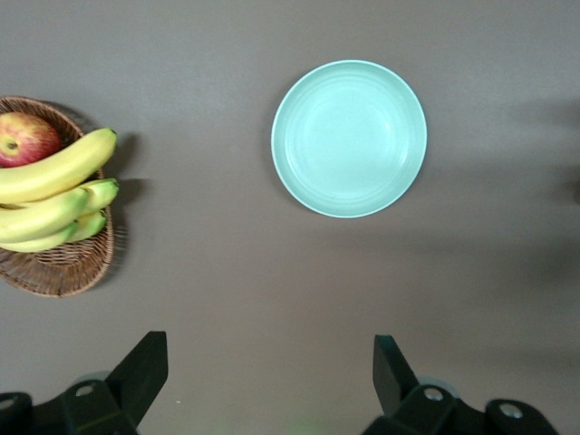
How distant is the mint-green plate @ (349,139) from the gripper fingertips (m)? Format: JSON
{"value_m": 0.358}
